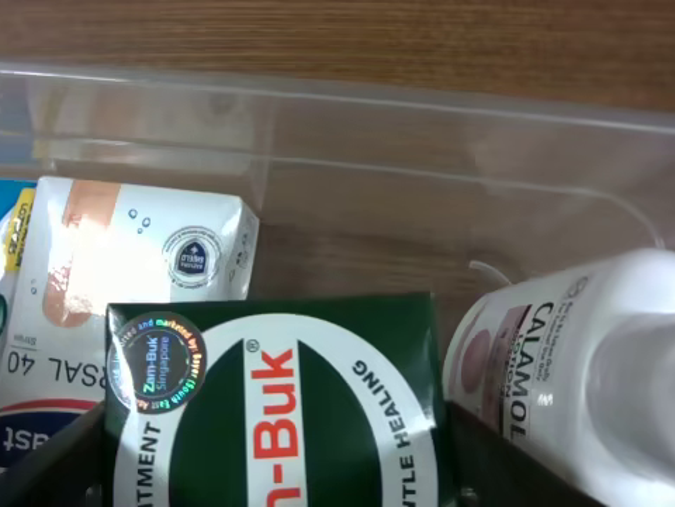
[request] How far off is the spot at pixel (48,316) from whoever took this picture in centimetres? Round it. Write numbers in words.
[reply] fifteen centimetres
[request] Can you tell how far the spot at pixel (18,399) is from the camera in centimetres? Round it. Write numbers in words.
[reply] fifteen centimetres
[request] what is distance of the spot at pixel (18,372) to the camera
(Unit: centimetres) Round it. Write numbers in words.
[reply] fifteen centimetres
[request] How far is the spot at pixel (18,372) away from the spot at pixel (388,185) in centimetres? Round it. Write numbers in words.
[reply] sixteen centimetres
